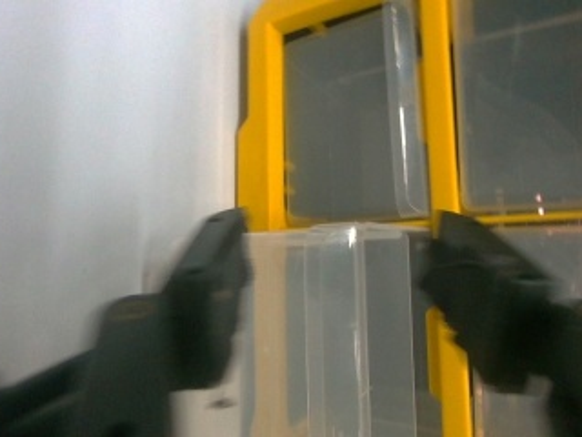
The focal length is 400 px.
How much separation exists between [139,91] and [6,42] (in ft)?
0.171

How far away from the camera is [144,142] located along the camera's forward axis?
17.6 centimetres

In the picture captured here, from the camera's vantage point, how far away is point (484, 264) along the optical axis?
75 millimetres

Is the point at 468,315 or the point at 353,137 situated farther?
the point at 353,137

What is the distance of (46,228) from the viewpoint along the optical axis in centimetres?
13.8

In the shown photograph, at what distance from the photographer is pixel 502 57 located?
177mm

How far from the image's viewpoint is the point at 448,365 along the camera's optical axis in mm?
174

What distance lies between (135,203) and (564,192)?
0.181 meters

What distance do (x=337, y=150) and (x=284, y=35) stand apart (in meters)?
0.081

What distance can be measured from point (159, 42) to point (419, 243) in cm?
15.4

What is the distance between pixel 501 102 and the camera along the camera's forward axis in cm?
17.6

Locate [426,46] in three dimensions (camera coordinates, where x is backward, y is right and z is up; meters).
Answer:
(-0.188, 0.065, 0.083)

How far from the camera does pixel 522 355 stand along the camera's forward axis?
0.237 ft

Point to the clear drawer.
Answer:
[333,308]

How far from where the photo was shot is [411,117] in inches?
7.38

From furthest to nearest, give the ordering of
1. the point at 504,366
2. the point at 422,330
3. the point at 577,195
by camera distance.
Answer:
the point at 422,330 > the point at 577,195 > the point at 504,366

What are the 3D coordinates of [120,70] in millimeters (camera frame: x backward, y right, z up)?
(-168, -72, 63)

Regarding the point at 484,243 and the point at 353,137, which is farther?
the point at 353,137
